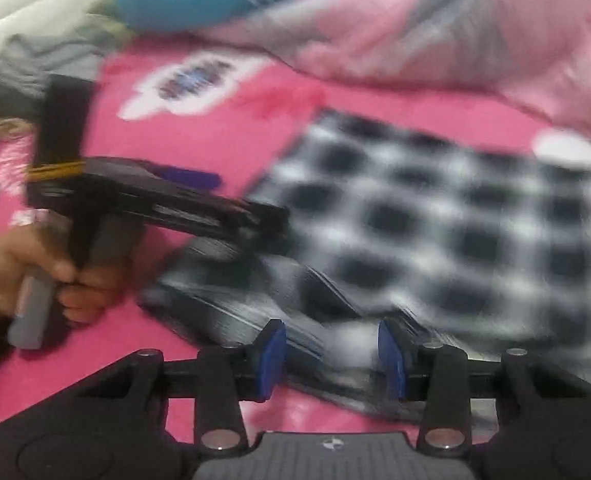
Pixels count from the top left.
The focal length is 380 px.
Q1. Does the spot at pixel [102, 353] sit beyond the 20 inches mark from the camera?
(A) No
(B) Yes
A1. (A) No

Q2. Let me check the distance from the spot at pixel [427, 300] to the spot at pixel [554, 343].
(A) 5.1 inches
(B) 3.2 inches
A2. (B) 3.2 inches

Q3. In this picture, how far from the camera is the spot at pixel [254, 22]?
(A) 20.9 inches
(B) 56.6 inches
(C) 34.4 inches
A3. (A) 20.9 inches

Q4. Say the depth of the spot at pixel [427, 300].
(A) 8.3 inches
(B) 79.2 inches
(C) 17.7 inches
(D) 37.4 inches
A4. (A) 8.3 inches

Q5. I want the one farther from the camera, the spot at pixel [554, 343] or the spot at pixel [215, 145].
(A) the spot at pixel [215, 145]
(B) the spot at pixel [554, 343]
A5. (A) the spot at pixel [215, 145]

Q6. Camera-to-spot at pixel [334, 427] range?
(A) 7.0 inches
(B) 4.4 inches
A6. (A) 7.0 inches

